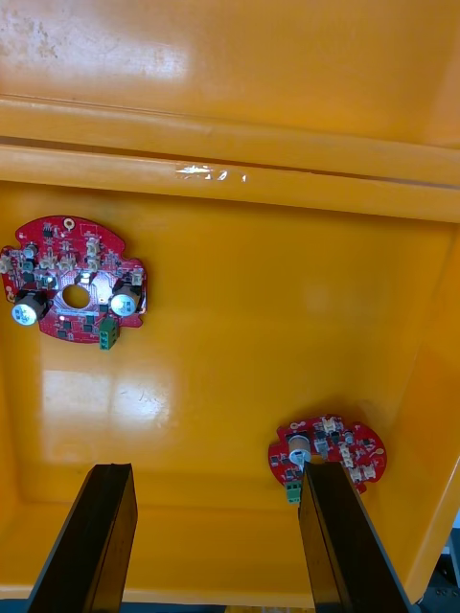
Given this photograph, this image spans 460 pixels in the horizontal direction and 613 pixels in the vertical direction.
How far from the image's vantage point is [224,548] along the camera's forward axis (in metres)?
0.30

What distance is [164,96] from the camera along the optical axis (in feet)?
0.69

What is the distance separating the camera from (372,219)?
0.24 m

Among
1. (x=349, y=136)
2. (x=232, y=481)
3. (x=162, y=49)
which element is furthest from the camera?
(x=232, y=481)

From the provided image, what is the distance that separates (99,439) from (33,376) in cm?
7.2

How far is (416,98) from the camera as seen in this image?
214mm

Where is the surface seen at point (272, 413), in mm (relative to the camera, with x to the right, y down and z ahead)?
(40, 90, 290)

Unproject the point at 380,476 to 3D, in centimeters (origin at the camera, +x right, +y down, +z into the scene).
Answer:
(12.6, 14.1, 29.3)

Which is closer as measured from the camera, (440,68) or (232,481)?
(440,68)

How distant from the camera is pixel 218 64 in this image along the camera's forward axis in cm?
20.5

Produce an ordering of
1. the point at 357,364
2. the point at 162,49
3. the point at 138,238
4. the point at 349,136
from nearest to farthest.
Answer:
the point at 349,136, the point at 162,49, the point at 138,238, the point at 357,364

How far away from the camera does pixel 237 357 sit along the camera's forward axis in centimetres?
27.2

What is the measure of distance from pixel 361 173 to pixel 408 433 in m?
0.21

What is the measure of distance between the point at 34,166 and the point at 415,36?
0.21 m

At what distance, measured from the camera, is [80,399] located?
0.930ft

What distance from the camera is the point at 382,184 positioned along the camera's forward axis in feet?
0.55

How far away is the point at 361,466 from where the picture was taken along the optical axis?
11.51 inches

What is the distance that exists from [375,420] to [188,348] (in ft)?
0.52

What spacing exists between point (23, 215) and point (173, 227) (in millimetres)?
92

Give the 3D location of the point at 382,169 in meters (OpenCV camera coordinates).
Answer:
(0.072, -0.057, 0.166)

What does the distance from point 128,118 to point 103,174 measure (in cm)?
2.6

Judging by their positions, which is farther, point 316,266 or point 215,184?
point 316,266

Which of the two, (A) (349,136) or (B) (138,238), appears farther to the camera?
(B) (138,238)
